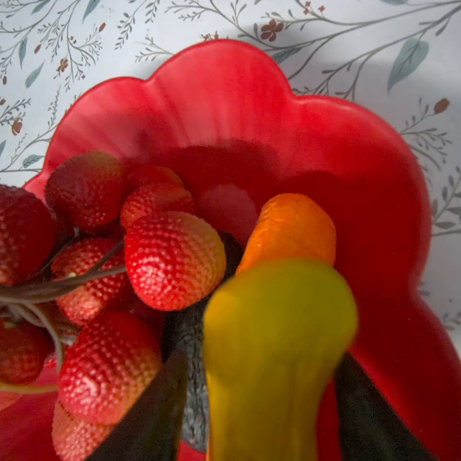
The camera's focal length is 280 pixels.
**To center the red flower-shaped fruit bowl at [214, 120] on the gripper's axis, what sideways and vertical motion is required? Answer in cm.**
2.6 cm left, then 5.8 cm up.

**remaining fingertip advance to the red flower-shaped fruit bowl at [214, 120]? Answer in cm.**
10.4 cm.

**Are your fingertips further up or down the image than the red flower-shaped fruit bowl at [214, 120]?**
Down.

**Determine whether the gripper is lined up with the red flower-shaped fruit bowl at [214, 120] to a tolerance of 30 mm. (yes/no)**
No.

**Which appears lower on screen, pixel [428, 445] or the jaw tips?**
Pixel [428, 445].

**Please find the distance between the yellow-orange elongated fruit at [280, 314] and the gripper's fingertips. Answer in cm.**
2.5 cm.

